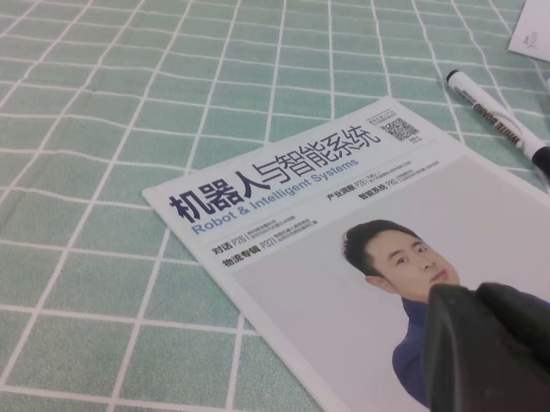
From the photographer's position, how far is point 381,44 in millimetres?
502

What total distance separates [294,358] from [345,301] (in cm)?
4.4

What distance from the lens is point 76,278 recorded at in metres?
0.268

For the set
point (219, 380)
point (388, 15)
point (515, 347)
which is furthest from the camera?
point (388, 15)

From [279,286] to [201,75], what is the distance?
229mm

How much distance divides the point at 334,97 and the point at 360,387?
25.4cm

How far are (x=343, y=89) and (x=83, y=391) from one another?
308 mm

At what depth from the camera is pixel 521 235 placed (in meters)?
0.314

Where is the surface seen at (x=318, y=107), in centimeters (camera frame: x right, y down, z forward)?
(3.8, -8.3, 40.8)

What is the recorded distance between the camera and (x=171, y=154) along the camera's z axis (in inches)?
13.80

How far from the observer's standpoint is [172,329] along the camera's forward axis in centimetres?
24.9

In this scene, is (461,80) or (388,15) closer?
(461,80)

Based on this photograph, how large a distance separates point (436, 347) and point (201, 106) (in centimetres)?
32.2

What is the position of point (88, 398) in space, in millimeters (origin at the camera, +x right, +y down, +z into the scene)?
(-76, 78, 221)

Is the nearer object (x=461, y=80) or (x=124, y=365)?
(x=124, y=365)

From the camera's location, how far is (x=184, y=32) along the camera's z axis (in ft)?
1.608

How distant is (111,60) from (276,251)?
0.252 meters

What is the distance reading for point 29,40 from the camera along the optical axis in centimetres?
45.4

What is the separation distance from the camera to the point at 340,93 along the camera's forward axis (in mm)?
426

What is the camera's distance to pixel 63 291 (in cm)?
26.2

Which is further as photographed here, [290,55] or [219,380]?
[290,55]

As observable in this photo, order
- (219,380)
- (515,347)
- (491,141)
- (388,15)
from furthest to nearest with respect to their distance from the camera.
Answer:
1. (388,15)
2. (491,141)
3. (219,380)
4. (515,347)

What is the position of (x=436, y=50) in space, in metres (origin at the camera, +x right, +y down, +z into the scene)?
(0.160, -0.156, 0.500)
